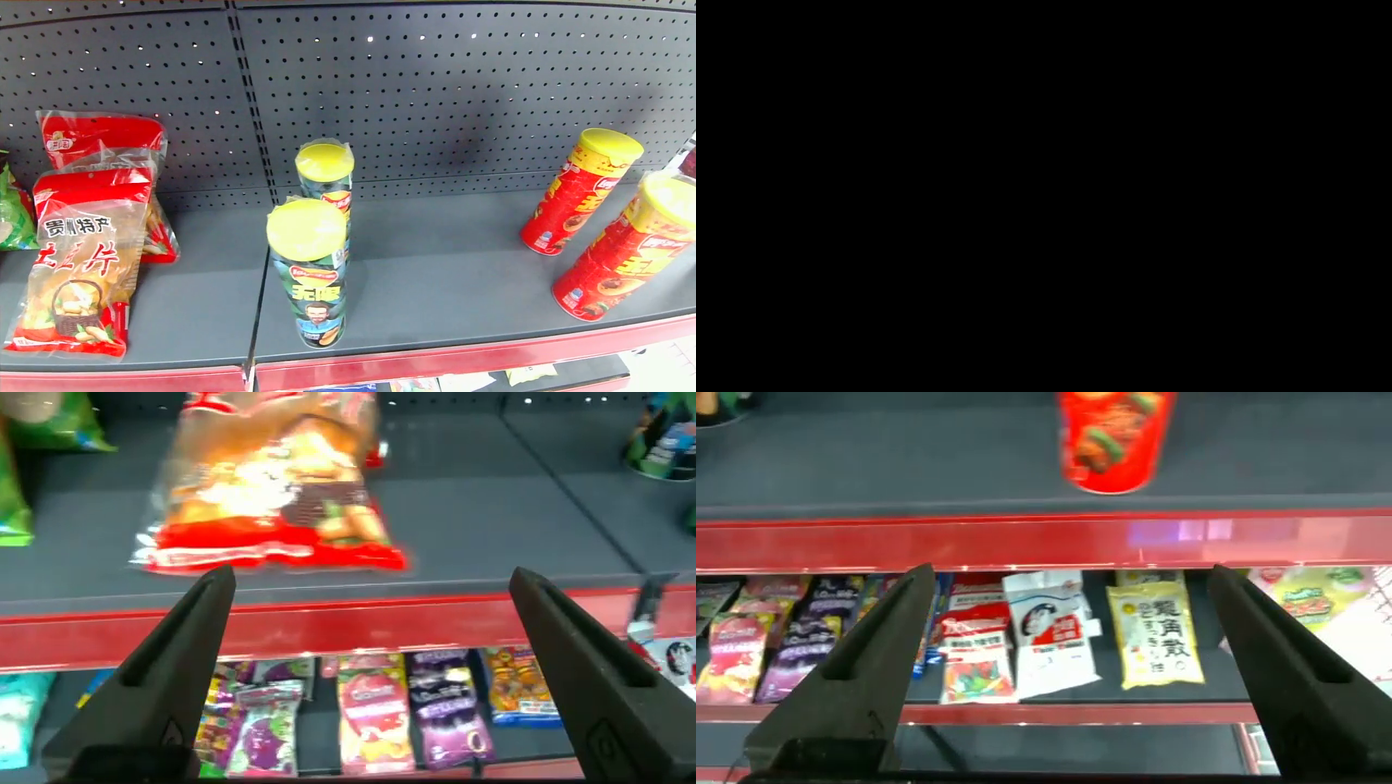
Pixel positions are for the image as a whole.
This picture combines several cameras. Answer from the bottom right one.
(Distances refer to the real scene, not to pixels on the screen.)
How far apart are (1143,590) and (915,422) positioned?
1.563 feet

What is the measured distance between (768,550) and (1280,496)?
0.348m

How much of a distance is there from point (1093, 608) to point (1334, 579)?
355mm

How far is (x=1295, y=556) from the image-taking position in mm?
244

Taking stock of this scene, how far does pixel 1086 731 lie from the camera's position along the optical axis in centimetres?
92.5

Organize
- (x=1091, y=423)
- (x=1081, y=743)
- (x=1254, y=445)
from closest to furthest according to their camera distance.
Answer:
(x=1091, y=423) → (x=1254, y=445) → (x=1081, y=743)

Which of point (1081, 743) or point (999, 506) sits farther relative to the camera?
point (1081, 743)

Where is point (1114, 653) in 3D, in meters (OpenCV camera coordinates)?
(0.125, 0.107, 0.616)

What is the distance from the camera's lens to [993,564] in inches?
9.82

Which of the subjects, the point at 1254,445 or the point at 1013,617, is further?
the point at 1013,617

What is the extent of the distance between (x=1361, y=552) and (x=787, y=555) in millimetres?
394

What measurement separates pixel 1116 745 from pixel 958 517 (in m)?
0.829

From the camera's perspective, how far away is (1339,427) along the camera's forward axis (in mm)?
278

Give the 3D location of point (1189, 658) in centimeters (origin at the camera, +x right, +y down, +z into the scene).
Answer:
(24.5, 11.4, 59.3)

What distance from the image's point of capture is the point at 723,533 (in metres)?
0.250

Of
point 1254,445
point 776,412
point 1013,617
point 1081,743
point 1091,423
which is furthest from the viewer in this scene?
point 1081,743

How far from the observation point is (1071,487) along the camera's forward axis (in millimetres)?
250

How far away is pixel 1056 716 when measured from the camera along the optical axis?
59.0 centimetres

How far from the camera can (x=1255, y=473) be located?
0.245 meters

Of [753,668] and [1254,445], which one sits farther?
[753,668]

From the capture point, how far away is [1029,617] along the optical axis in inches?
24.30

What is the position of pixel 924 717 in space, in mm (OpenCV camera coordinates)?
(-196, 213, 598)

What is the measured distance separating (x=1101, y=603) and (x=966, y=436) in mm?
429
